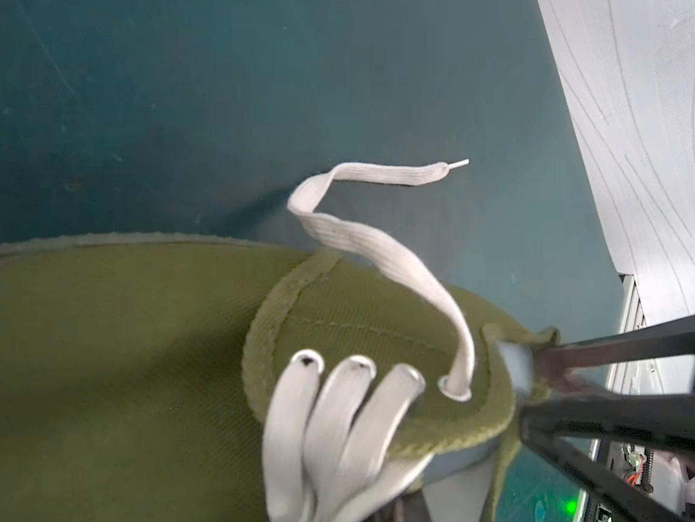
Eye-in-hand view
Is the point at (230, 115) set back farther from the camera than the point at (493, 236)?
No
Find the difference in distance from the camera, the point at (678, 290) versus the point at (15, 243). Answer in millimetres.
385 mm
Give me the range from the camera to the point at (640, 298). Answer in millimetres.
532 mm
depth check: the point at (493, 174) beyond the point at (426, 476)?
Yes
